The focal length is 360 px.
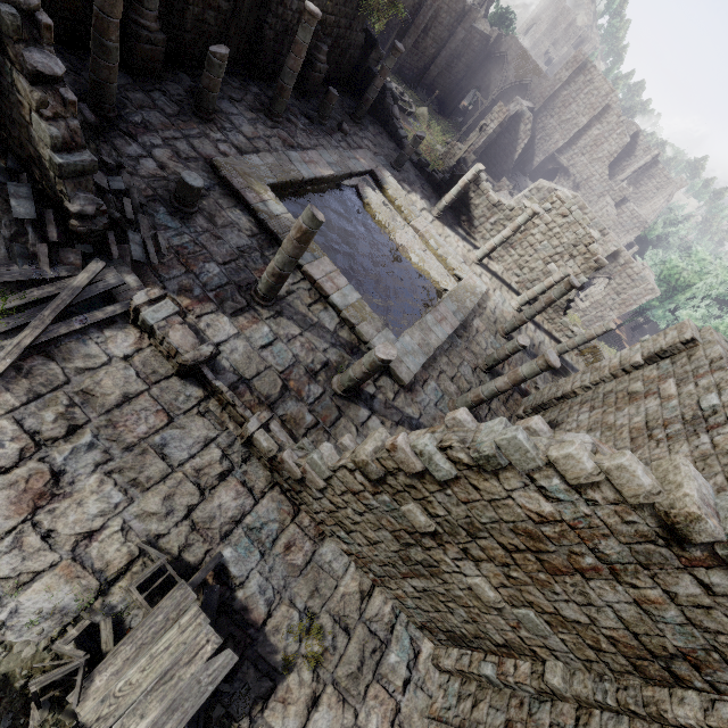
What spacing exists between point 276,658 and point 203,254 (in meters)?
9.46

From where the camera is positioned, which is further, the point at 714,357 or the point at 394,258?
the point at 394,258

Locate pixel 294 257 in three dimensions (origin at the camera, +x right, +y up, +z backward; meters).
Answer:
(-1.72, 2.62, -8.95)

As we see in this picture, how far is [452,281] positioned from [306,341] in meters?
10.6

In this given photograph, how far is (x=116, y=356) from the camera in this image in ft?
24.7

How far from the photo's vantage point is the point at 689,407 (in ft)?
31.0

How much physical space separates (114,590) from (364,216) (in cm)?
1538

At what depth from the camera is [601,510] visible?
439 centimetres

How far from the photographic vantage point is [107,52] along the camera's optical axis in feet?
29.7

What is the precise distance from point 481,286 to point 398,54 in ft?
39.5

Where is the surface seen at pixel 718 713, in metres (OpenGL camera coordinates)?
(4.46, -4.41, -4.59)

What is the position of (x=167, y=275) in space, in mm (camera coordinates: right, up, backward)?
(-4864, 2185, -9023)

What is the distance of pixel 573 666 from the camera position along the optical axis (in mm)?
6035

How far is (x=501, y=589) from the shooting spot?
20.1ft

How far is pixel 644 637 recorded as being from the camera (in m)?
4.92

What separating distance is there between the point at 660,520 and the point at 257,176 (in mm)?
13545

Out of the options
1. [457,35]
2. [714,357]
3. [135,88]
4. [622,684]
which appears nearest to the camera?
[622,684]

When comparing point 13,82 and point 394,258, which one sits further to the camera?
point 394,258

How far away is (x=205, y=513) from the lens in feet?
23.6

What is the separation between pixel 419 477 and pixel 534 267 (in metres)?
19.8

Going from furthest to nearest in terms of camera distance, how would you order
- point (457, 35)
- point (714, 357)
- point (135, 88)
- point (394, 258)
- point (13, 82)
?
point (457, 35), point (394, 258), point (135, 88), point (714, 357), point (13, 82)

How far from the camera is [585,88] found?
1567 inches
